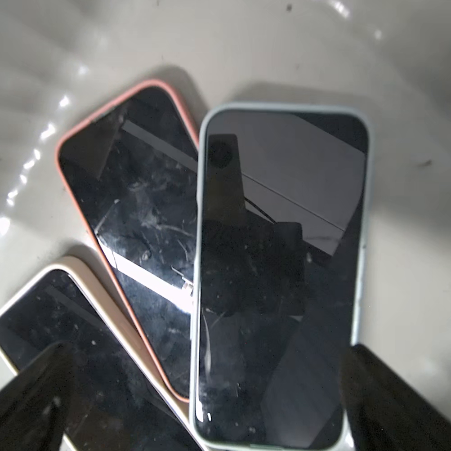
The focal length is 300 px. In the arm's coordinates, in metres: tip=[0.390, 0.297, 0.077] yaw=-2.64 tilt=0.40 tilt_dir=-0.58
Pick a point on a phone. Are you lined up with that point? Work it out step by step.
Phone: at (284, 157)
Where the gripper would land: (232, 293)
Offset right in the image ~ 0.022 m
Offset up in the image ~ 0.059 m
Image right, in the arm's axes = (cos(yaw), sin(yaw)) = (cos(-2.64), sin(-2.64)) = (-0.877, -0.481)
Image up, in the arm's axes = (-sin(yaw), cos(yaw)) = (0.481, -0.877)
Move = offset right * image right + offset up * image up = 0.022 * (-0.877, -0.481) + 0.059 * (0.481, -0.877) = (0.009, -0.062) m
Target = tip + move = (0.390, 0.297) + (0.009, -0.062) = (0.399, 0.235) m
Distance to move = sqrt(0.009**2 + (-0.062)**2) = 0.063 m
Lined up (within 0.02 m)? 0.063 >= 0.02, so no
